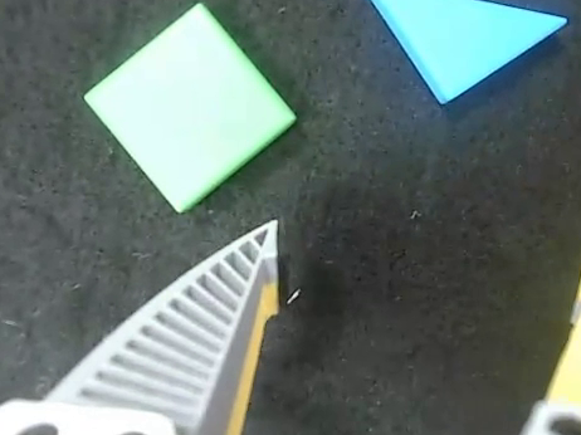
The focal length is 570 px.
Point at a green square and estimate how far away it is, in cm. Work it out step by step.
Location: (190, 104)
Edges: (141, 48), (239, 168)
Size in the image = sqrt((239 - 141)^2 + (168 - 48)^2) = 155 px
Physical size: about 3.6 cm
Distance from the camera = focal length * physical size / size in the image = 570 * 3.6 / 155 = 13.2 cm
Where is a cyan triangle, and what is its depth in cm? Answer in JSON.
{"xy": [459, 45], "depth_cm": 13.3}
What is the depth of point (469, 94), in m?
0.14
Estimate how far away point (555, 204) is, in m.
0.14
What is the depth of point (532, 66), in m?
0.14
